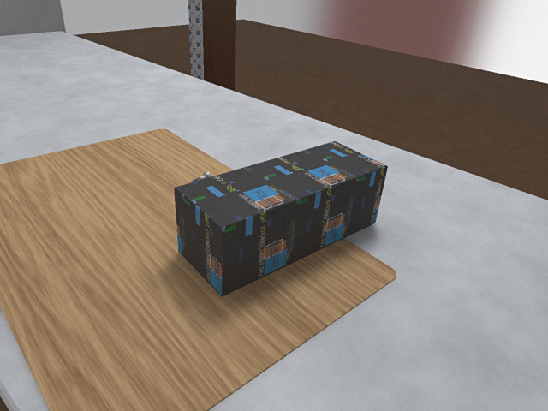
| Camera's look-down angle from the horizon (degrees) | 31 |
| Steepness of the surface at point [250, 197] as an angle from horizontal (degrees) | 0 |
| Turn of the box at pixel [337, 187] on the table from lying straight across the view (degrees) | 39 |
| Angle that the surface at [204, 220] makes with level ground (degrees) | 89 |
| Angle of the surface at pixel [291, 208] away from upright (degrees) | 0 |
